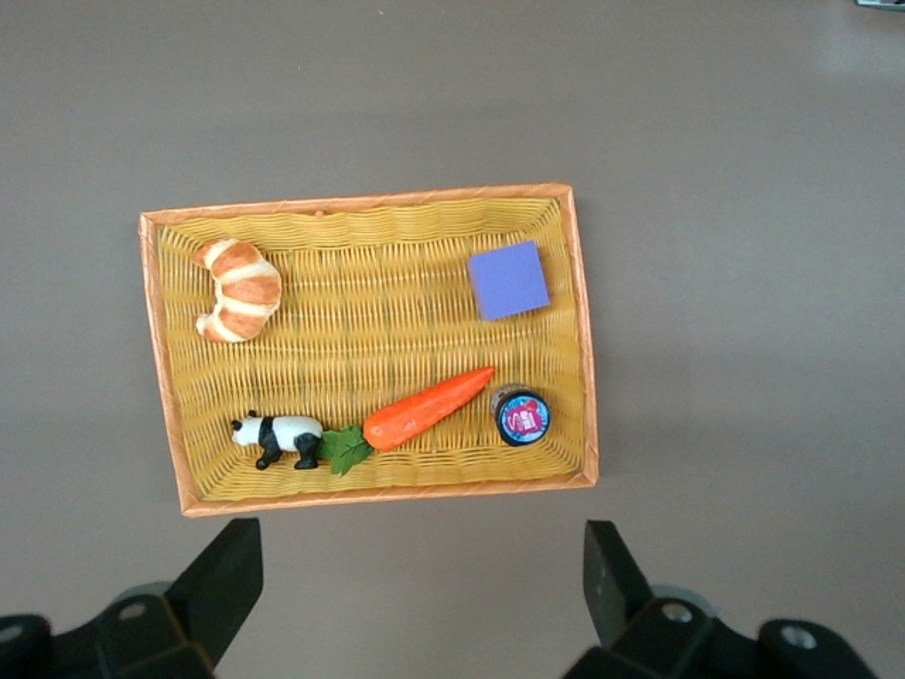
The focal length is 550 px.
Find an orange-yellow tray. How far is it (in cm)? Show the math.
Location: (168, 368)
Edge pixels: (156, 365), (590, 332)
Apparent size = √((590 − 156)² + (365 − 332)²) = 435 px
True size ≈ 40.2 cm
Depth = focal length × true size ÷ apparent size = 550 × 40.2 ÷ 435 = 50.8 cm
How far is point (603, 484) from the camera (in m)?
0.582
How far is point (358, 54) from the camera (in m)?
0.548
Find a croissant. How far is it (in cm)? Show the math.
Location: (239, 289)
Edge pixels: (237, 239), (239, 341)
Apparent size = √((239 − 237)² + (341 − 239)²) = 102 px
True size ≈ 9.7 cm
Depth = focal length × true size ÷ apparent size = 550 × 9.7 ÷ 102 = 52.3 cm
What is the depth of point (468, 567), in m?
0.582
